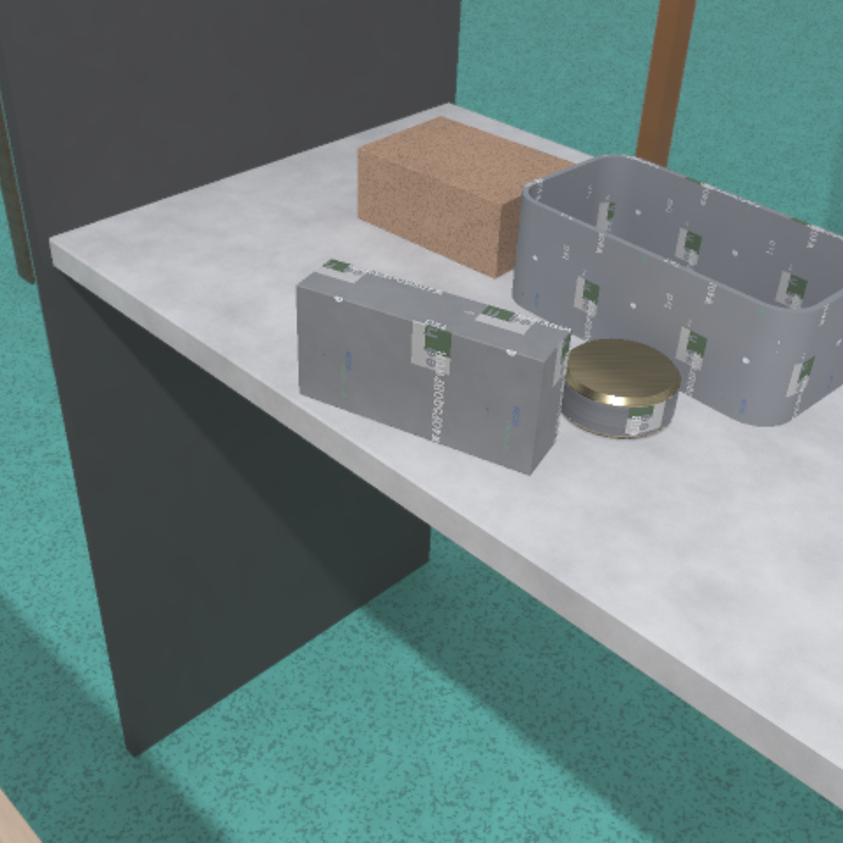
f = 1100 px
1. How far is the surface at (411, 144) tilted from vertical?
90 deg.
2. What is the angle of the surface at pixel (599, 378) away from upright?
90 deg.
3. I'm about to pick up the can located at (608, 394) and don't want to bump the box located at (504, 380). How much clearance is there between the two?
2.2 cm.
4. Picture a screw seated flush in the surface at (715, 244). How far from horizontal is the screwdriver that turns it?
0 deg.
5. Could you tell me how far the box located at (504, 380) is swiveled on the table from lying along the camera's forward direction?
63 deg.
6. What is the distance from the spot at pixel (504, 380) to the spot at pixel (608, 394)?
9.2 cm.
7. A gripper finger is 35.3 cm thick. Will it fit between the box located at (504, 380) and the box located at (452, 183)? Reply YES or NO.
NO.
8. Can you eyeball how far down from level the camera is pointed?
36 deg.
